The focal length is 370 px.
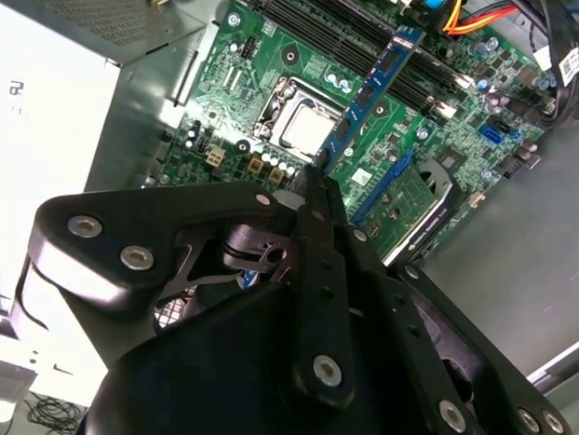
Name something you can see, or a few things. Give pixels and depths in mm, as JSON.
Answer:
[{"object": "processor socket", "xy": [308, 131], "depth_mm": 273}, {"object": "ram", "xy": [372, 96], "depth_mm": 160}]

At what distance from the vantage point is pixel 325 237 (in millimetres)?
112

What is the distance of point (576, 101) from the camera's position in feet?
0.700

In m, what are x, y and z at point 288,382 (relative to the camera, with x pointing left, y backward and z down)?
(0.000, -0.062, 0.028)

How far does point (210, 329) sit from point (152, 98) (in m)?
0.161

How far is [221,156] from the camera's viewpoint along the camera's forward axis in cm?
28.6

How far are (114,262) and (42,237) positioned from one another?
0.045ft

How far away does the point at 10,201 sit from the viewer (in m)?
0.147

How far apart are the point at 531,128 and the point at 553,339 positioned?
0.526 ft

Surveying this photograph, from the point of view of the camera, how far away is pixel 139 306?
0.232ft

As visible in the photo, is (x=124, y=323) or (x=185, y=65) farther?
(x=185, y=65)

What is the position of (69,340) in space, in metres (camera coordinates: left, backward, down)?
(0.044, -0.073, 0.025)

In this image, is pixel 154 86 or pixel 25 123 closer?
pixel 25 123

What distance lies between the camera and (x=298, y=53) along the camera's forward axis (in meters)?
0.249

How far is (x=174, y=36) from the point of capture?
0.185 metres

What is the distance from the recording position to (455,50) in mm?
246

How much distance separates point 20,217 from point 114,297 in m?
0.116

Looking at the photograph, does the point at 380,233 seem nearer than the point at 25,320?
No
